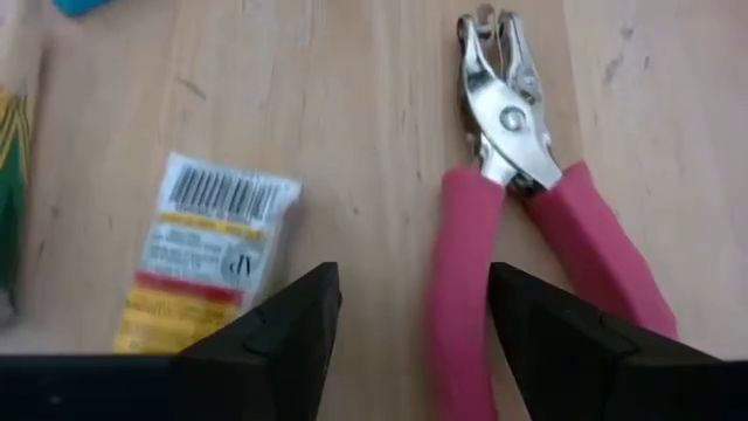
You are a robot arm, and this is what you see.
Relative to the fingertips, is the yellow packet or the pink-handled metal pliers nearer?
the pink-handled metal pliers
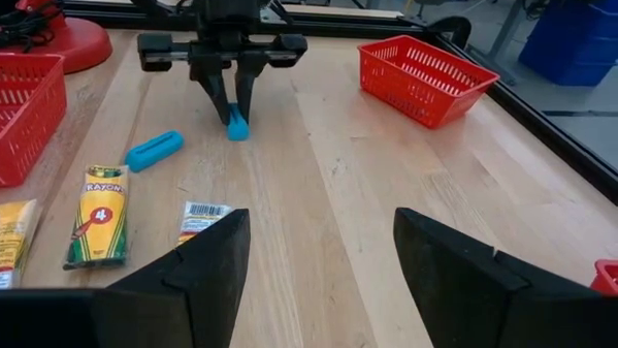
Relative to the fingertips, is the light-blue block at x=237, y=127 or the yellow crayon packets at x=98, y=214 nearer?
the yellow crayon packets
